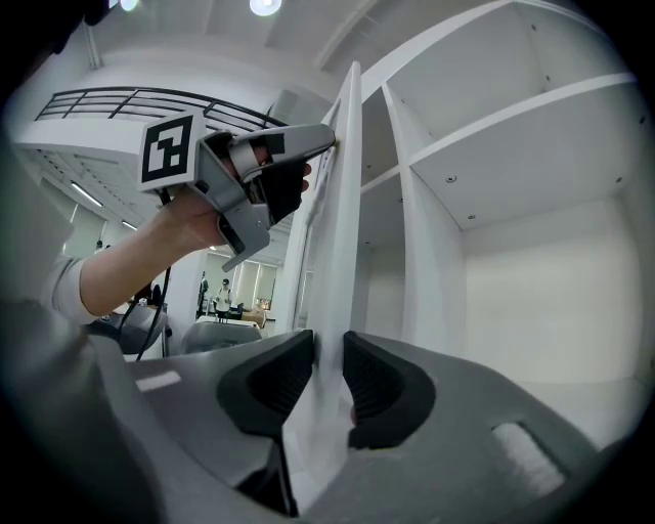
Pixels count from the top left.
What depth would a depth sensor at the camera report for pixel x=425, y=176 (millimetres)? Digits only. 168
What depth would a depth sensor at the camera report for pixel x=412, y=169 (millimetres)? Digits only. 161
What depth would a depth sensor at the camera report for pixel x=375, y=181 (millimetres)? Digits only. 209
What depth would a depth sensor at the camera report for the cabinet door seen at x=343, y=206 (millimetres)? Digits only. 120
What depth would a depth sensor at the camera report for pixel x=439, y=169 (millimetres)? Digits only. 152
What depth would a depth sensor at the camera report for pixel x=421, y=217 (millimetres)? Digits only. 150
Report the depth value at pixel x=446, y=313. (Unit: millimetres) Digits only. 171
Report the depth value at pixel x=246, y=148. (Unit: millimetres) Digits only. 106
